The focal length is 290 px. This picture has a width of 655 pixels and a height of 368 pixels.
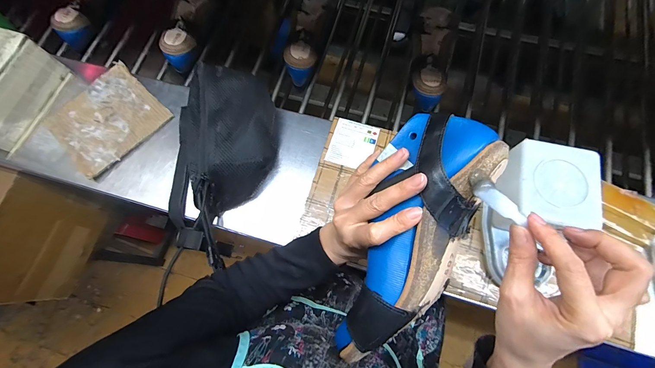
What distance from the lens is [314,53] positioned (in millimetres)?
574

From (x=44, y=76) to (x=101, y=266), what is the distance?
94.2cm

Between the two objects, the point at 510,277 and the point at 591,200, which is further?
the point at 591,200

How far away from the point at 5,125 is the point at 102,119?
155 mm

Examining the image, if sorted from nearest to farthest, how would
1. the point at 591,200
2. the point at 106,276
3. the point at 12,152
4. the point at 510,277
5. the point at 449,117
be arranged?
the point at 510,277
the point at 449,117
the point at 591,200
the point at 12,152
the point at 106,276

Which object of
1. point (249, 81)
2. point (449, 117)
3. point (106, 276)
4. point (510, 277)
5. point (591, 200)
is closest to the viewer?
point (510, 277)

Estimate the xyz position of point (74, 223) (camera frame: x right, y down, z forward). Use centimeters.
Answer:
(-67.0, 10.4, 77.5)

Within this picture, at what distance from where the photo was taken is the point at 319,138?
1.704 ft

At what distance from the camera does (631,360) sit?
0.916 metres

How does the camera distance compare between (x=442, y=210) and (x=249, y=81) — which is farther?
(x=249, y=81)

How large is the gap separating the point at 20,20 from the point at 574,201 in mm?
1235

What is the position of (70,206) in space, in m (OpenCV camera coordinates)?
(-0.659, 0.057, 0.750)

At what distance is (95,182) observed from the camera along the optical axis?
1.682ft

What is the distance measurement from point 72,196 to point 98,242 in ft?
0.734

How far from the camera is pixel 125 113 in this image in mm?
556

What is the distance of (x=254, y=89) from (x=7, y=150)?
0.492 m

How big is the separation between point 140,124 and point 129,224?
26.17 inches

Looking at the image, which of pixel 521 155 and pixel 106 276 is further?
pixel 106 276

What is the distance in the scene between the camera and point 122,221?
978 mm

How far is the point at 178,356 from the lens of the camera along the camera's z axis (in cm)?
21.8

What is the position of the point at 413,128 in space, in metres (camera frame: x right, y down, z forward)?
(0.079, -0.051, 0.269)

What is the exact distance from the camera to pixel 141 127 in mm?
539

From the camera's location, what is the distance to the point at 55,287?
78.2 cm
